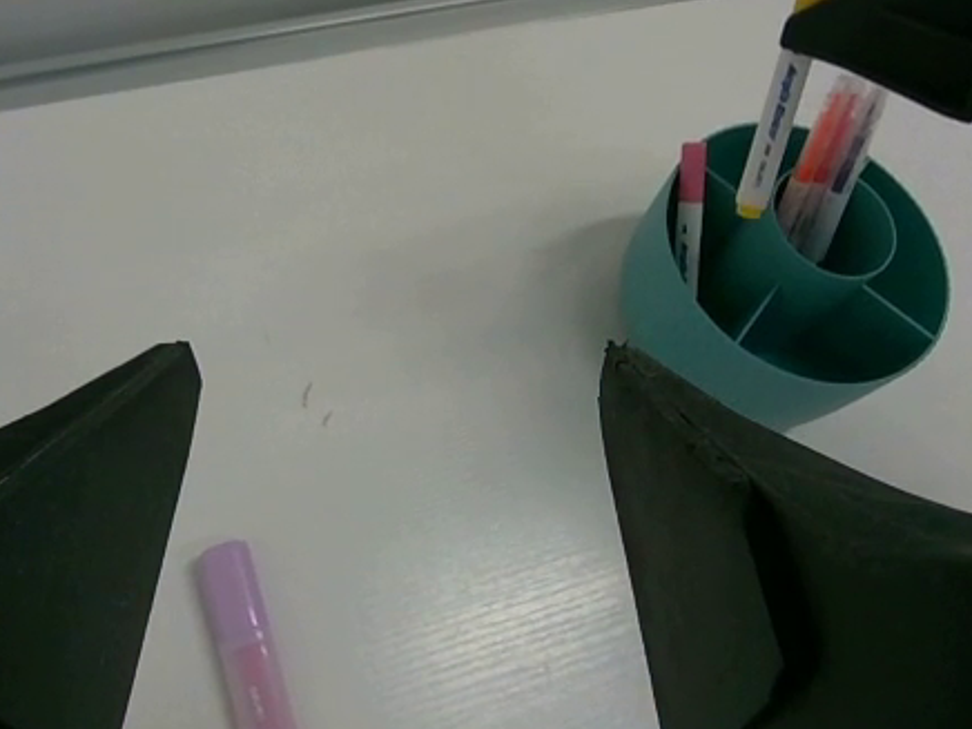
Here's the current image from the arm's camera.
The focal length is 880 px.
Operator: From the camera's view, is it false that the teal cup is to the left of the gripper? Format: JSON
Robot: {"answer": "yes"}
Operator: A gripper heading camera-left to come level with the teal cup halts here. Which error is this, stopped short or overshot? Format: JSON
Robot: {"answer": "overshot"}
